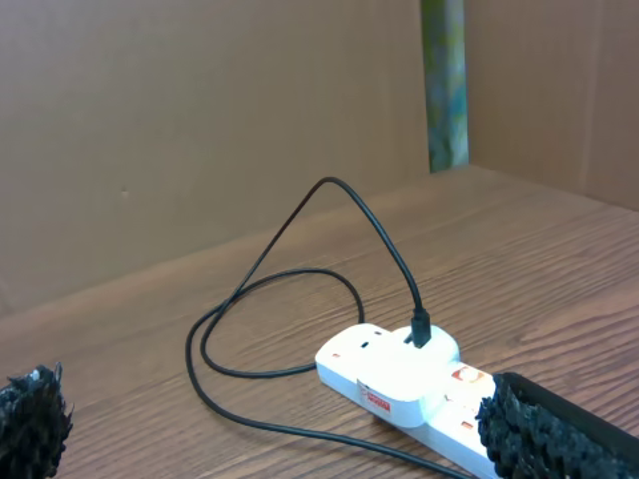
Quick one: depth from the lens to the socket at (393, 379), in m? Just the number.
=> 0.274
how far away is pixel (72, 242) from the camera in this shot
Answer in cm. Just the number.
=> 55.3
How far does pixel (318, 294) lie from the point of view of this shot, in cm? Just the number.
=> 46.9
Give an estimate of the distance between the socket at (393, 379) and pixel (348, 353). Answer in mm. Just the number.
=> 73
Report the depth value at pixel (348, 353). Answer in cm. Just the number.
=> 34.3
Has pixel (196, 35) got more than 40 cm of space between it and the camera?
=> Yep.
